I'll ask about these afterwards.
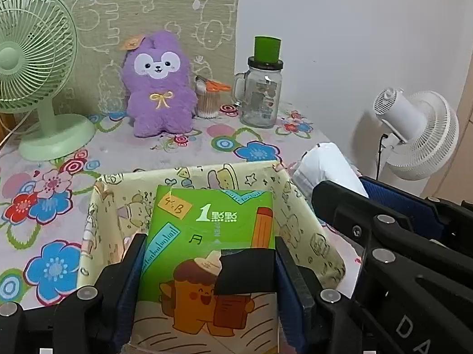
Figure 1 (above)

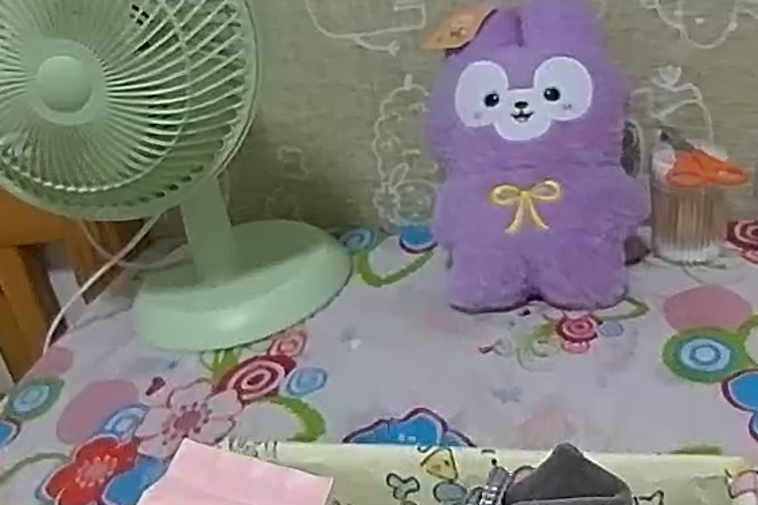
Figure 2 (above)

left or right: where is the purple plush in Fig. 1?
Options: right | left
left
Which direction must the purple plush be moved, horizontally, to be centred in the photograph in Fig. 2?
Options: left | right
left
